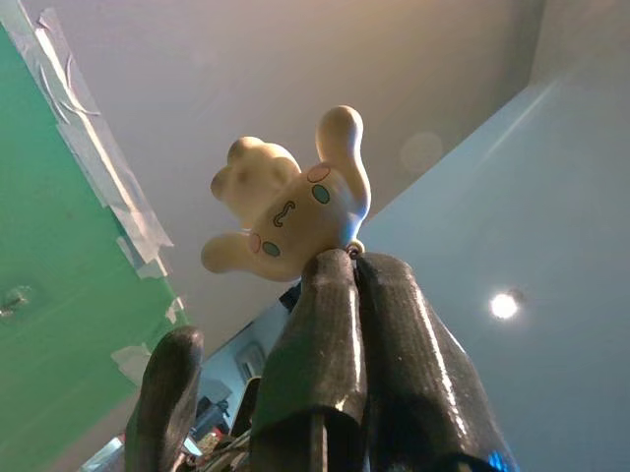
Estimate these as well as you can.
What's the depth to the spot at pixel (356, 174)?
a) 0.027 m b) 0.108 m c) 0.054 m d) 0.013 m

b

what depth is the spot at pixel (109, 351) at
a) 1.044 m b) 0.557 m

b

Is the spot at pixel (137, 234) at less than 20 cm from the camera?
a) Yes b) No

b

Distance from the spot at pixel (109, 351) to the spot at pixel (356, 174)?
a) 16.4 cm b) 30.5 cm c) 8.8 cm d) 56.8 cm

d

